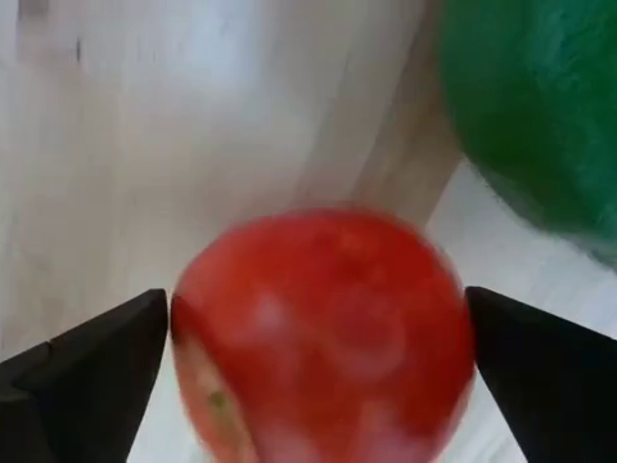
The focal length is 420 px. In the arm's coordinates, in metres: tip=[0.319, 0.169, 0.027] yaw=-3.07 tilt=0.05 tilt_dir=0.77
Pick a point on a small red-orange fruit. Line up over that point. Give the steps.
Small red-orange fruit: pixel (323, 337)
Where the gripper would land: (314, 308)
Error right in the picture ≈ 0.001 m
Error up in the picture ≈ 0.009 m (measured parallel to the ground, though from here the point appears below the landing spot)
Picture right, in the arm's axes = (cos(yaw), sin(yaw)) = (cos(-3.07), sin(-3.07)) = (-0.997, -0.072)
Picture up, in the arm's axes = (-sin(yaw), cos(yaw)) = (0.072, -0.997)
Move = error right × picture right + error up × picture up = 0.001 × (-0.997, -0.072) + 0.009 × (0.072, -0.997) = (0.000, -0.009) m
Target = tip + move = (0.319, 0.169) + (0.000, -0.009) = (0.319, 0.160) m
Distance to move = √(0.000² + (-0.009)²) = 0.009 m
Lined up already (within 0.02 m)? 0.009 < 0.02, so yes
